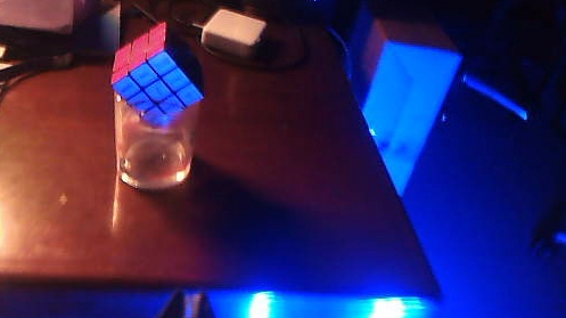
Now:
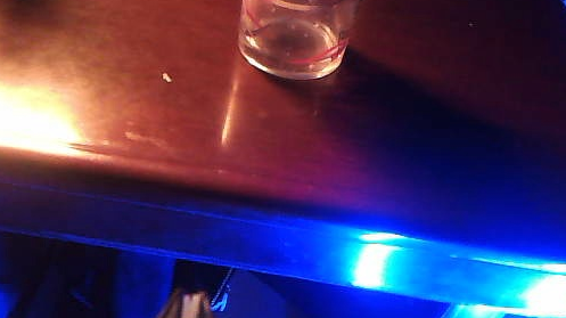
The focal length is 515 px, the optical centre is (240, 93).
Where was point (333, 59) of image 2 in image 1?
[182, 171]
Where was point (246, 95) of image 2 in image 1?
[120, 206]
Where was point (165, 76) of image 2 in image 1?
[62, 198]
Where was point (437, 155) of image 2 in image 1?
[246, 235]
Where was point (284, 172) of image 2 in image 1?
[143, 262]
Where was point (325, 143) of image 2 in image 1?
[172, 236]
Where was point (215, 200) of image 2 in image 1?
[97, 287]
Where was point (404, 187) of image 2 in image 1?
[221, 261]
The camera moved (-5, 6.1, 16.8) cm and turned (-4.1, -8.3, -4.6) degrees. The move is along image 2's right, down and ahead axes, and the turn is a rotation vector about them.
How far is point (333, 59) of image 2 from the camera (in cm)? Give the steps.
Match in image 1: (182, 171)
Lens distortion: small
With the camera's turn undone = (182, 171) rotated by (4.1, 8.3, 4.6) degrees = (252, 131)
Parallax in x = 252 - 333 = -81 px
Pixels from centre = 252 - 240 = 12 px
Depth = (focal length * move right - pixels from centre * move ahead) / parallax = (515 * (-5) - 12 * 16.8) / (-81) = (-2575 - 201.6) / (-81) = -2776.6 / (-81) = 34.3 cm
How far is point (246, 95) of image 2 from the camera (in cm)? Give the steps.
Match in image 1: (120, 206)
Lens distortion: small
With the camera's turn undone = (120, 206) rotated by (4.1, 8.3, 4.6) degrees = (191, 159)
Parallax in y = 159 - 95 = 64 px
Pixels from centre = 159 - 93 = 66 px
Depth = (focal length * move down - pixels from centre * move ahead) / parallax = (515 * 6.1 - 66 * 16.8) / 64 = (3141.5 - 1108.8) / 64 = 2032.7 / 64 = 31.8 cm
